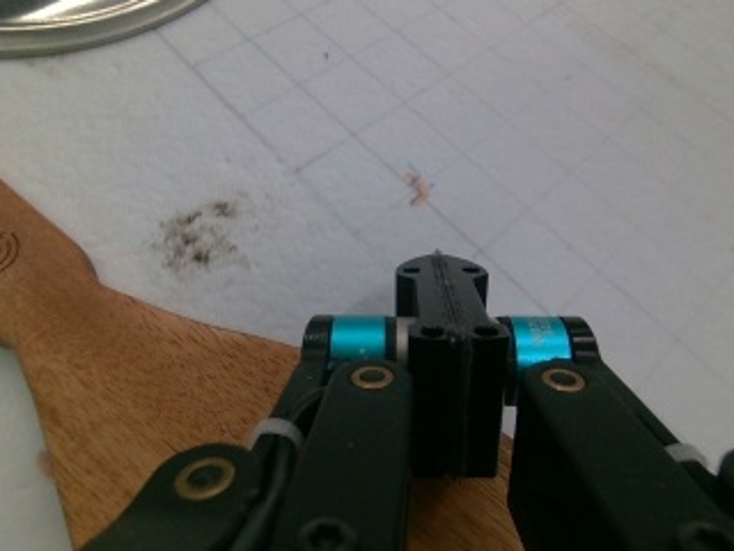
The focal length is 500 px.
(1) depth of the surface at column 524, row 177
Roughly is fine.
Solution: approx. 14 cm
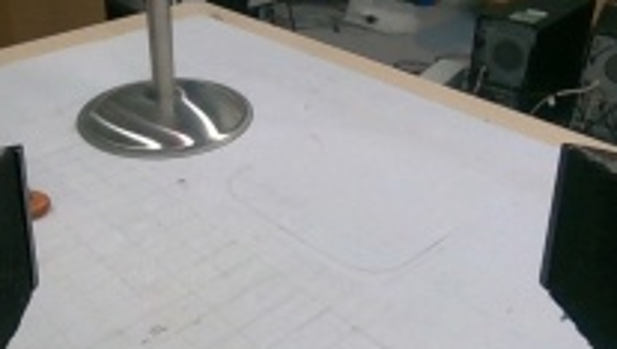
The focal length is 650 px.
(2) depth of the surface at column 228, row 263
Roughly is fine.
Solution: approx. 38 cm
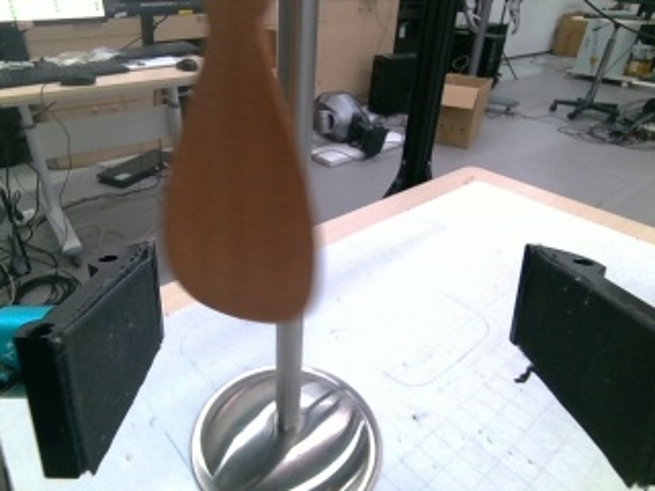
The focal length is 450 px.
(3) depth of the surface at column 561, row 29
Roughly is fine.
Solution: approx. 572 cm
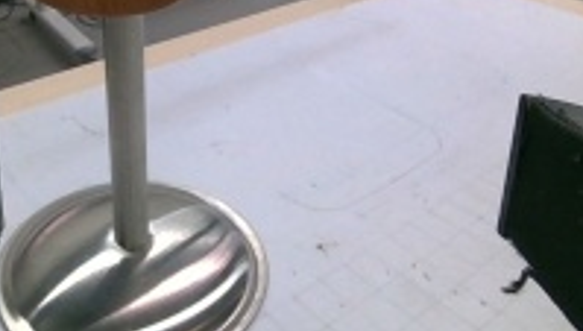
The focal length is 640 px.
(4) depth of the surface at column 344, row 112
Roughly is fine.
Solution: approx. 51 cm
